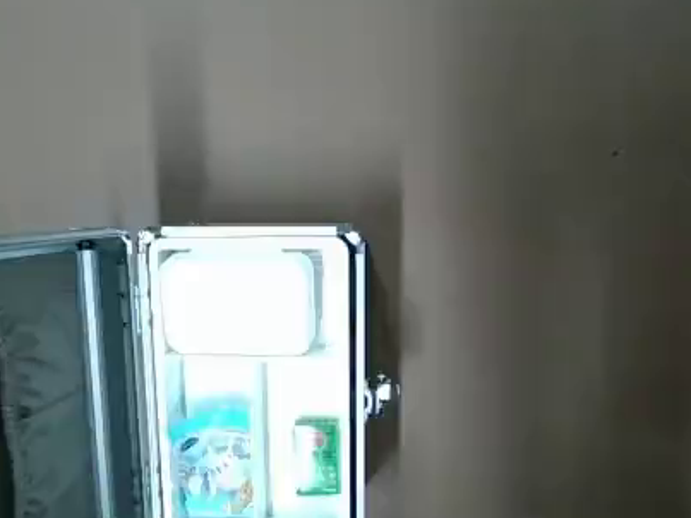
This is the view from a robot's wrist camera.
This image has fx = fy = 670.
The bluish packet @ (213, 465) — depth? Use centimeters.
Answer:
52.1 cm
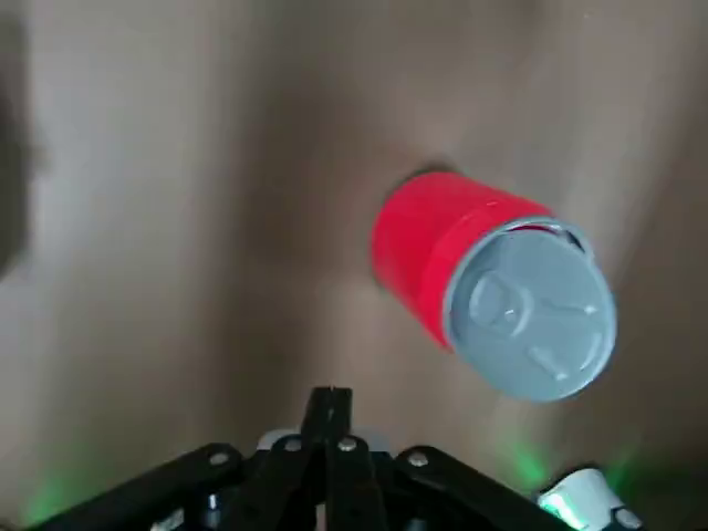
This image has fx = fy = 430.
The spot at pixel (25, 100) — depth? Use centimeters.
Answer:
41.6 cm
